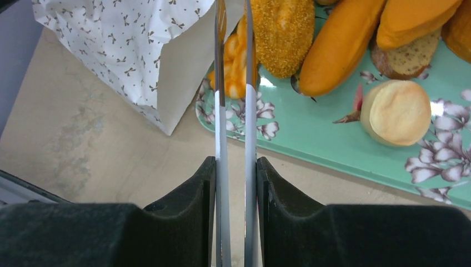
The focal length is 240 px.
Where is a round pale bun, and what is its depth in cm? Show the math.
Position in the image: (396, 110)
Edges: (396, 80), (396, 146)
Size in the image = 146 - 80 = 66 px
True size ~ 7.6 cm
Depth = focal length * true size / size in the image = 240 * 7.6 / 66 = 27.6 cm
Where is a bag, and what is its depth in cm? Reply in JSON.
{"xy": [141, 41], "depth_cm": 33.0}
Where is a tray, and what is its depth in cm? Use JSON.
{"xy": [426, 169], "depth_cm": 30.3}
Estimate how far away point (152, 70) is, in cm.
30.6
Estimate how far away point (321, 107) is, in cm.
34.7
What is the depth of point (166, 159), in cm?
40.0
